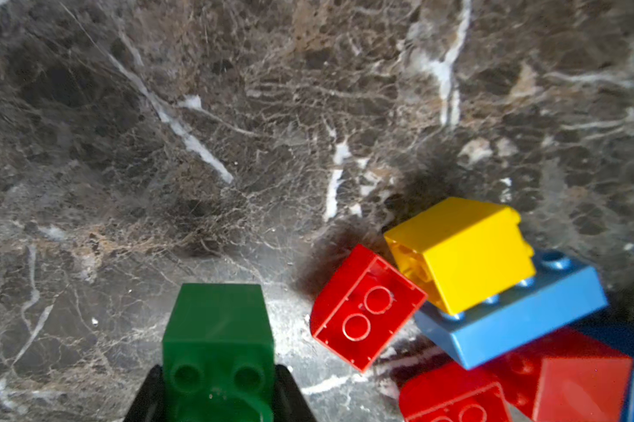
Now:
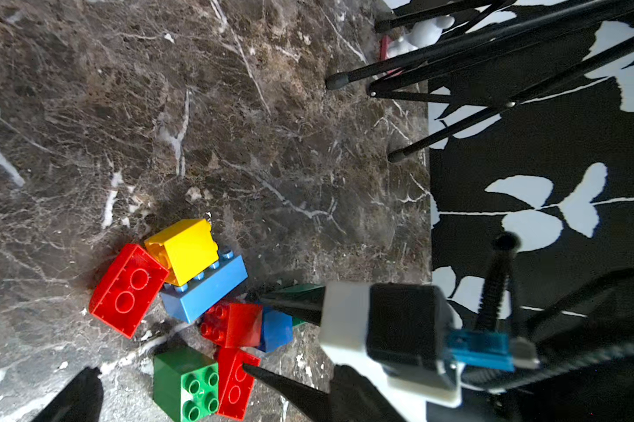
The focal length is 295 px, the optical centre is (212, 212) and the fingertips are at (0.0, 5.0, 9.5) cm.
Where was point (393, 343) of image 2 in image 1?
out of view
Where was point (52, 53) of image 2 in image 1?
[247, 0]
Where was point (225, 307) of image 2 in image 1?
[532, 357]
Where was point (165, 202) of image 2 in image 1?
[419, 173]
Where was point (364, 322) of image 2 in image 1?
out of view
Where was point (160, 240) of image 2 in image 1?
[415, 243]
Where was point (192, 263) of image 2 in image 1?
[477, 280]
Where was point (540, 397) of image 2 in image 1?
out of view
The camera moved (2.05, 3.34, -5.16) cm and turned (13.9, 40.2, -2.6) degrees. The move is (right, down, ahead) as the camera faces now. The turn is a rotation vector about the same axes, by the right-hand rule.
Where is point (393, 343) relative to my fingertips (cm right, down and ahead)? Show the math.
In image 1: out of view, so can't triangulate
Depth ≈ 11.3 cm
Right of the camera ≈ 7.0 cm
Down from the camera ≈ 4.7 cm
From the fingertips = (right, down, depth) - fingertips = (7.0, 4.7, 11.3) - (0.0, 5.0, 9.5) = (7.0, -0.3, 1.8) cm
If I closed now, would that point be between the fingertips? no
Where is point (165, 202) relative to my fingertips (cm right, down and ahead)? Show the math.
In image 1: (419, 173)
Lens distortion: small
Corrected for the turn = (419, 173) rotated by (-13.9, -40.2, 2.6) degrees = (184, 252)
Parallax in y = 252 - 202 = 50 px
Pixels from centre = 252 - 212 = 40 px
Depth = (focal length × move down - pixels from centre × move ahead) / parallax = (295 × 3.34 - 40 × (-5.16)) / 50 = (985.3 - (-206.4)) / 50 = 1191.7 / 50 = 23.8 cm
Right of the camera = (x - centre x) × depth / focal length = (165 - 212) × 23.8 / 295 = -3.8 cm
Down from the camera = (y - centre y) × depth / focal length = (202 - 212) × 23.8 / 295 = -0.8 cm
From the fingertips = (right, down, depth) - fingertips = (-3.8, -0.8, 23.8) - (0.0, 5.0, 9.5) = (-3.8, -5.8, 14.3) cm
If I closed now, would that point be between the fingertips? no
